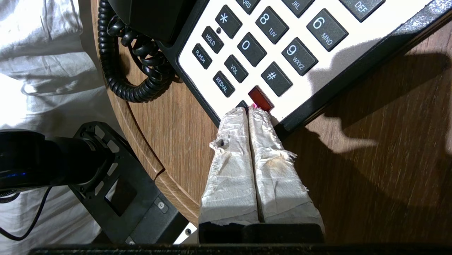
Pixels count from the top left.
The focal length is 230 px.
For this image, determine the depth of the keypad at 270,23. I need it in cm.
Its depth is about 10.7 centimeters.

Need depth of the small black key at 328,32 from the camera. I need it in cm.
I'd say 9.4 centimeters.

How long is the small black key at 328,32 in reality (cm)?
I'd guess 1.5 centimeters.

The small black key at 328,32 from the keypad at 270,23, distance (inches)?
I get 1.1 inches.

